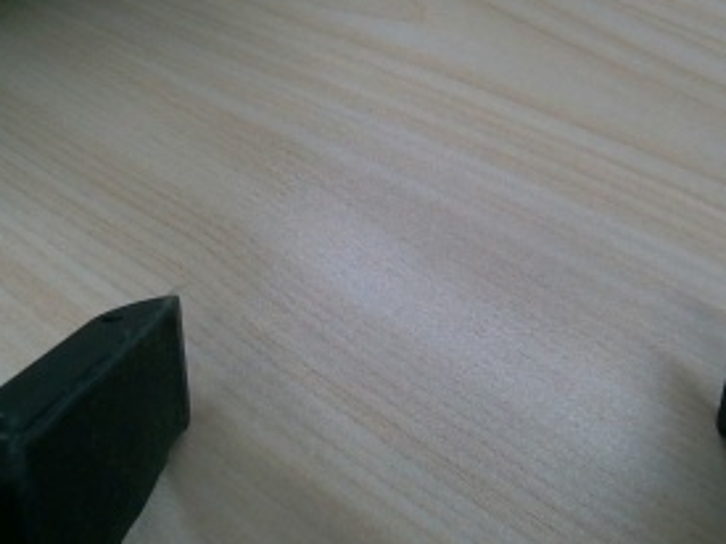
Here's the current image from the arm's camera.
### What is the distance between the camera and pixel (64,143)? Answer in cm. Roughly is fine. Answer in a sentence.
The depth of pixel (64,143) is 13 cm.

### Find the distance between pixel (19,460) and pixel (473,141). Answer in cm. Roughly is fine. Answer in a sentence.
The distance from pixel (19,460) to pixel (473,141) is 10 cm.

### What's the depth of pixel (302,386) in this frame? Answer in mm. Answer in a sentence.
The z-distance from the camera to pixel (302,386) is 103 mm.

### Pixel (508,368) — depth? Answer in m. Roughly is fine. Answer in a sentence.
Pixel (508,368) appears at a camera distance of 0.10 m.

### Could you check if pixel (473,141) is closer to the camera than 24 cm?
Yes

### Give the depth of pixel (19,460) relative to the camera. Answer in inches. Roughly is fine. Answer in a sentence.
From where the picture was taken, pixel (19,460) is about 2 in away.

